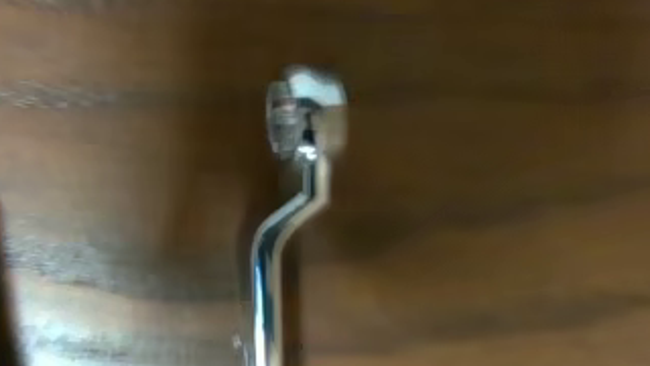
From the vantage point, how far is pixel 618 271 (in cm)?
14.2

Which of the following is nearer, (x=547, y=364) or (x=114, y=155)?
(x=114, y=155)

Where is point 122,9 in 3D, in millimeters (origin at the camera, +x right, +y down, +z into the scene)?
(-37, -31, 119)

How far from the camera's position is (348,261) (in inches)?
5.21

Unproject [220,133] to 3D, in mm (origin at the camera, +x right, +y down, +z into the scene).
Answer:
(-20, -9, 125)

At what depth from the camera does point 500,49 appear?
5.20 inches

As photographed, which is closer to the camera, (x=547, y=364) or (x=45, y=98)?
(x=45, y=98)

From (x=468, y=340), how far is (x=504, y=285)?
0.045 ft

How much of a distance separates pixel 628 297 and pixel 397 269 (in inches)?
1.99

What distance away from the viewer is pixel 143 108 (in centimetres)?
12.2

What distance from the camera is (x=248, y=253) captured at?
0.129 meters

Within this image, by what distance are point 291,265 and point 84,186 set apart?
1.69 inches

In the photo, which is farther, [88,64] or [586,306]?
[586,306]

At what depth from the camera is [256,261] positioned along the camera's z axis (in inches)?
5.06

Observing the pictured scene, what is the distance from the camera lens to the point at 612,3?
13.4 cm

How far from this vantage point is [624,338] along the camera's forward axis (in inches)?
5.70

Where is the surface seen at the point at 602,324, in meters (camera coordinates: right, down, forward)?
(0.058, 0.030, 0.144)

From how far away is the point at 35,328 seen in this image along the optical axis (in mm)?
124

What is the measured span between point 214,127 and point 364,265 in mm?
40

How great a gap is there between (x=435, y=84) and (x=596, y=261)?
0.166ft
